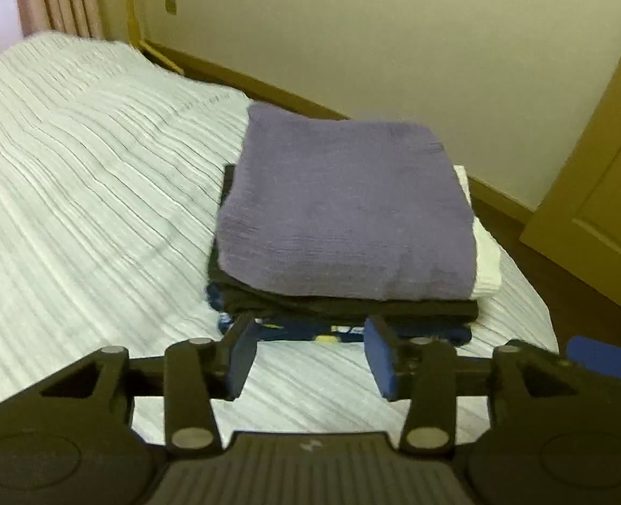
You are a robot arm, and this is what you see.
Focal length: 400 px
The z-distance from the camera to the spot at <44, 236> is 19.3 inches.
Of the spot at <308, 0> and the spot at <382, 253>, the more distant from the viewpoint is the spot at <308, 0>.
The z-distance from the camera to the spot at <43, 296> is 17.4 inches.
